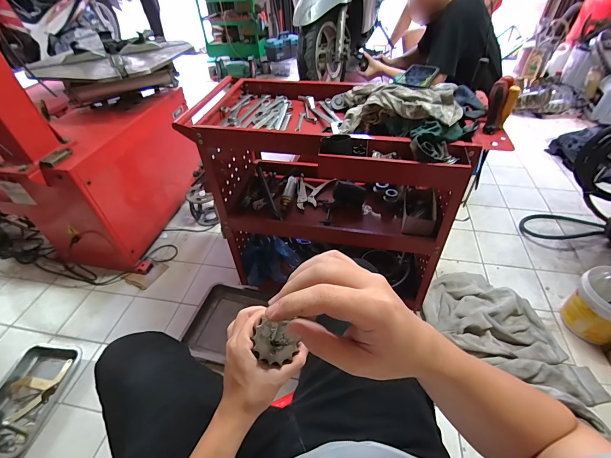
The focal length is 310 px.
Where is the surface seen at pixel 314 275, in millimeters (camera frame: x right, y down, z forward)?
(6, 33, 219)

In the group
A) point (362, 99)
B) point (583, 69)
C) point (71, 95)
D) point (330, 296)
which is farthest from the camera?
point (583, 69)

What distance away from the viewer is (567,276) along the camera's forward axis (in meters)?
1.171

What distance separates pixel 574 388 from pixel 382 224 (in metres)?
0.727

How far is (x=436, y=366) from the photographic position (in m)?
0.235

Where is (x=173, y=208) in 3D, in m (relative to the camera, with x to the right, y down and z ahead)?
(-0.668, -0.106, 1.551)

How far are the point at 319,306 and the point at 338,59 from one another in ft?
5.142

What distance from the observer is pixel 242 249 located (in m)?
1.148

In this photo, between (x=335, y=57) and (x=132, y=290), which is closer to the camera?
(x=132, y=290)

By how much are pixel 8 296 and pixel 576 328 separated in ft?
6.940

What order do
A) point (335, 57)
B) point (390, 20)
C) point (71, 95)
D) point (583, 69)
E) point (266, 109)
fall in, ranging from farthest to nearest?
1. point (390, 20)
2. point (583, 69)
3. point (335, 57)
4. point (71, 95)
5. point (266, 109)

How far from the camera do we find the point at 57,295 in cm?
124.0

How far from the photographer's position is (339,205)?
1.022 metres

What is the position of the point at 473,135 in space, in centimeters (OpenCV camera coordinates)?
(36.7, -20.6, 66.8)

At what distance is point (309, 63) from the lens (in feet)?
4.561

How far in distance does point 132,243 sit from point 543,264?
172.1 cm

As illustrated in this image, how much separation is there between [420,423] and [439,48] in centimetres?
129.7

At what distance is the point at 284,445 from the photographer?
15.65 inches

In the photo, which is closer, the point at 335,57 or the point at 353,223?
the point at 353,223

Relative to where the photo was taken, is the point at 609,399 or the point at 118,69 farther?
the point at 118,69

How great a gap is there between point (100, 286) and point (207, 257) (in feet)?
1.427

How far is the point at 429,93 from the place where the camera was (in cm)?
67.3

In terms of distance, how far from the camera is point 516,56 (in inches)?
82.40
